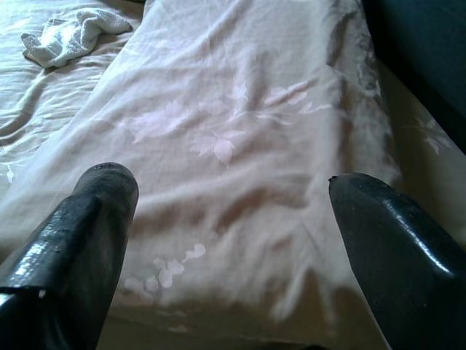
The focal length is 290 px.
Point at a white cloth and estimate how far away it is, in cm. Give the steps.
Pixel: (65, 40)
Edges: (27, 57), (113, 13)
Size in the image = √((113 - 27)² + (57 - 13)²) = 97 px
Actual size ≈ 19.9 cm
Depth = focal length × actual size / size in the image = 290 × 19.9 / 97 = 59.5 cm
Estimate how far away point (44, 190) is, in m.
0.243
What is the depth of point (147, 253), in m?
0.211
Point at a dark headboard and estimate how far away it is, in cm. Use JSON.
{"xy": [418, 34], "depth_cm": 46.4}
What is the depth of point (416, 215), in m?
0.068
